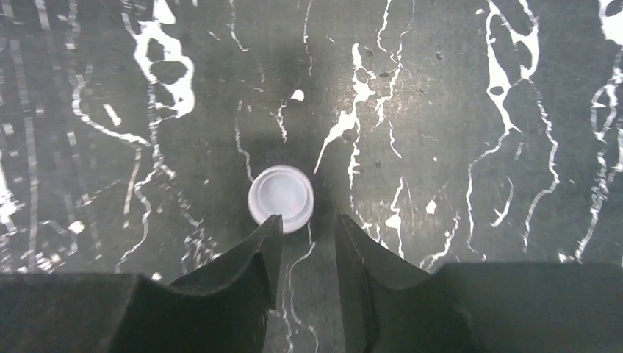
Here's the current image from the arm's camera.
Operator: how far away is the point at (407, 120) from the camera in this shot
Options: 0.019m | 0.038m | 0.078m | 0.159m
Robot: 0.159m
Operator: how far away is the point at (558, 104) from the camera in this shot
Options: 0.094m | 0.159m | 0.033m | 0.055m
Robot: 0.159m
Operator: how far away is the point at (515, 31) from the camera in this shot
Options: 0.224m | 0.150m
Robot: 0.150m
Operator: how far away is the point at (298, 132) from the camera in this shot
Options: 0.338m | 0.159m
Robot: 0.159m
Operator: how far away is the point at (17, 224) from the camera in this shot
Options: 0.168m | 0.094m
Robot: 0.168m
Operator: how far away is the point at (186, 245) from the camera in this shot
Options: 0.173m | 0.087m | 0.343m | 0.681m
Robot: 0.173m
